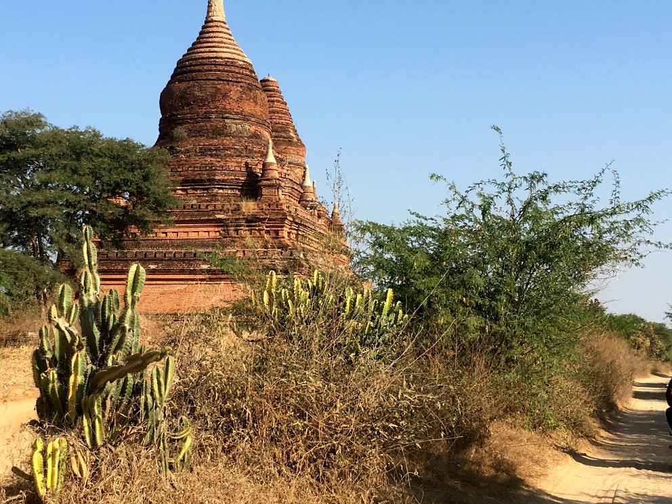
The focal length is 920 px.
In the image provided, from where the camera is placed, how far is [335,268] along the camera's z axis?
962 centimetres

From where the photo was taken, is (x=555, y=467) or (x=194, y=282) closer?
(x=555, y=467)

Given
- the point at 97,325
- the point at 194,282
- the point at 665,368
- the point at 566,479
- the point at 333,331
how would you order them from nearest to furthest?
the point at 97,325 < the point at 333,331 < the point at 566,479 < the point at 194,282 < the point at 665,368

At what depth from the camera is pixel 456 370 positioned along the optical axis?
1064cm

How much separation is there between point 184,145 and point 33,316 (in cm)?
909

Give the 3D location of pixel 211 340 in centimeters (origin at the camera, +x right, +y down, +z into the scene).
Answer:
(-103, 72, 751)

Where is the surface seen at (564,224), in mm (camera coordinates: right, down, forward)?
(2985, -363, 12491)

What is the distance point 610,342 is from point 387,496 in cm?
1830

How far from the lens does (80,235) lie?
24.1 m

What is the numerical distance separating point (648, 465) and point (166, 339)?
7.28 metres

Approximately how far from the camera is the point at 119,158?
24.4 meters

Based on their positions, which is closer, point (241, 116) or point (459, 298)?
point (459, 298)

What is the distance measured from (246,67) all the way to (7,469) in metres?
22.7

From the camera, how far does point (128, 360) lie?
5853 millimetres

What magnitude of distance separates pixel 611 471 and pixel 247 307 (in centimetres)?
540

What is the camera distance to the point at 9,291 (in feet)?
69.2

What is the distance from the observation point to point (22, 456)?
6.50 metres

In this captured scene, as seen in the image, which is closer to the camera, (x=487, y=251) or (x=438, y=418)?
(x=438, y=418)

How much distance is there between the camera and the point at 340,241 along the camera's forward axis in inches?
485

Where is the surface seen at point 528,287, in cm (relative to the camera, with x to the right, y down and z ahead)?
(251, 47, 1246)

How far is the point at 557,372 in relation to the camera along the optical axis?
12.8 m

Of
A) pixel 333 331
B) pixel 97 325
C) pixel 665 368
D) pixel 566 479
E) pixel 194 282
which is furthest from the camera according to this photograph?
pixel 665 368

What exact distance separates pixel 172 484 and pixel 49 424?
0.88 meters
